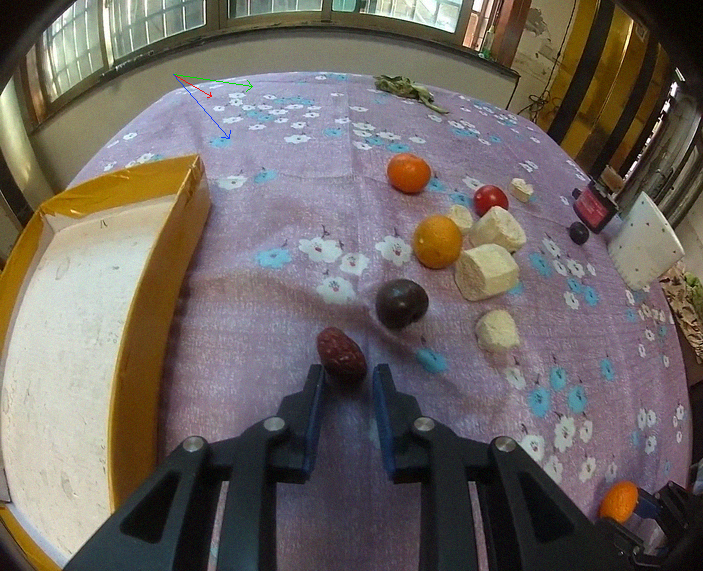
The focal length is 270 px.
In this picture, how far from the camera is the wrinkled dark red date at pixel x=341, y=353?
Depth: 11.9 cm.
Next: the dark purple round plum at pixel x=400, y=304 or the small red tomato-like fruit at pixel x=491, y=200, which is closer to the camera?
The closer one is the dark purple round plum.
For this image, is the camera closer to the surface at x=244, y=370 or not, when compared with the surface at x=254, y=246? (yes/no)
yes
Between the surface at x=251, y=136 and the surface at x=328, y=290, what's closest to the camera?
The surface at x=328, y=290 is nearer the lens.
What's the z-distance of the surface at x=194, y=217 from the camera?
Maybe 15.0 cm.
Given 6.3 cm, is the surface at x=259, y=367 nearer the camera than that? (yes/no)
no
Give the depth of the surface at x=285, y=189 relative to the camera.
19.2 cm or so.
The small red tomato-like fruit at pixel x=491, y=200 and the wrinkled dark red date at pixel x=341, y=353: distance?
Looks like 17.2 cm.
